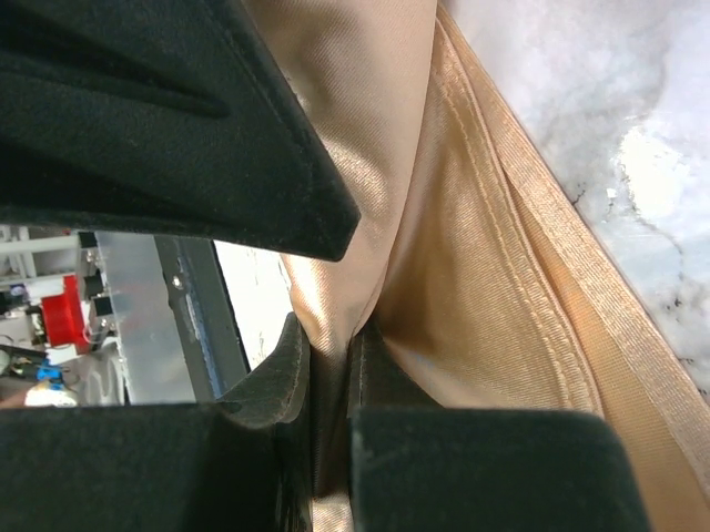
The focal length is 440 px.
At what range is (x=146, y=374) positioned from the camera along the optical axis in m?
0.541

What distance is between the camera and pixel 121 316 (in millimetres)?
636

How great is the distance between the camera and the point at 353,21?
97 mm

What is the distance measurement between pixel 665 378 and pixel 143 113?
103mm

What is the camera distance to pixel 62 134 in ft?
0.213

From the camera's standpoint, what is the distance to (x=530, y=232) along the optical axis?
0.100 meters

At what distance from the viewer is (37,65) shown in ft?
0.191

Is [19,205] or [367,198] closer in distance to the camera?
[19,205]

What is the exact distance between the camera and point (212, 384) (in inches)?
12.47

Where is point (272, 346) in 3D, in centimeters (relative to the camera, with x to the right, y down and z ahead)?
(-4.5, 4.1, 22.7)

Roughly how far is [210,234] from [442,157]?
0.216ft

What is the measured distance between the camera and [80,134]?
2.58 inches

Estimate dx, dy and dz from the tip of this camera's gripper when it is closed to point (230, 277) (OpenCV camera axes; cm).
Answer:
(-7.0, -1.4, 11.0)

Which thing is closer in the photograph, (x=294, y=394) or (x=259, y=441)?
(x=259, y=441)

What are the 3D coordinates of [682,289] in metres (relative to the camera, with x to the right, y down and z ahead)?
(0.058, 0.004, 0.078)

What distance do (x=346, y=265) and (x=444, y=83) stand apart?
0.053 metres

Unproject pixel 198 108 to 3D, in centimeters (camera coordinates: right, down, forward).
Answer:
(-2.5, -2.5, 6.7)

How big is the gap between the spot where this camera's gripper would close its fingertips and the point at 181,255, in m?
0.220

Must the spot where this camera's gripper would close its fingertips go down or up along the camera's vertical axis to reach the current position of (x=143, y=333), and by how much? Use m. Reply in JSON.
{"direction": "down", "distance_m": 0.057}

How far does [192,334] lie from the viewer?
1.093 ft

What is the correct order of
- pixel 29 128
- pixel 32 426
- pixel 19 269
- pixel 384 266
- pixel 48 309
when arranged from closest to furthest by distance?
pixel 32 426
pixel 29 128
pixel 384 266
pixel 48 309
pixel 19 269

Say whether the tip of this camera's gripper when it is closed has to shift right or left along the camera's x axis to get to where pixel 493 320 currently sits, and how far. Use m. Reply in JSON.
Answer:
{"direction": "right", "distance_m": 0.041}

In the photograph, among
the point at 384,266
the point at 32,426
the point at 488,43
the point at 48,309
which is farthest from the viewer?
the point at 48,309

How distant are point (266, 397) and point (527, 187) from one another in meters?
0.072

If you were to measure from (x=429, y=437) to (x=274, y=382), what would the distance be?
0.062 metres

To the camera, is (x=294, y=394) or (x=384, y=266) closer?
(x=294, y=394)
